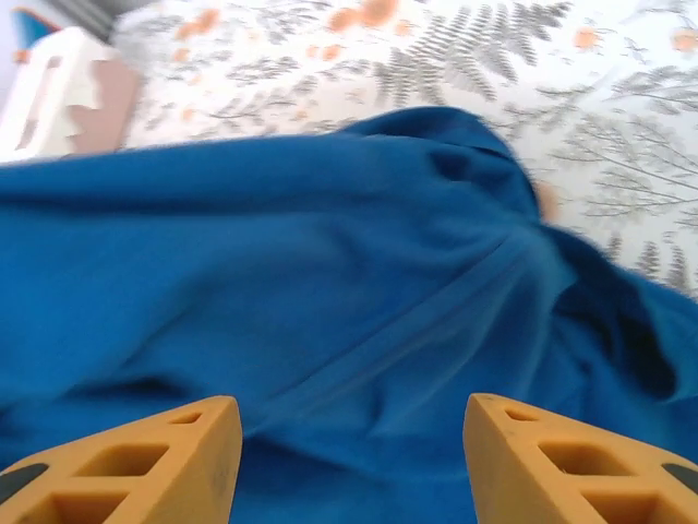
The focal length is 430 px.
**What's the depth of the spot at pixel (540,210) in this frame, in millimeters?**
279 millimeters

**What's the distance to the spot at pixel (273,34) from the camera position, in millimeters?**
474 millimeters

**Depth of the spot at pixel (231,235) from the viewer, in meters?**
0.14 meters

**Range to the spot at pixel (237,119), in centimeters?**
46 centimeters

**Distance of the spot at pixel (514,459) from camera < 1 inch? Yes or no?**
no

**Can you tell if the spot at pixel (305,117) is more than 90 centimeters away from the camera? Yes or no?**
no

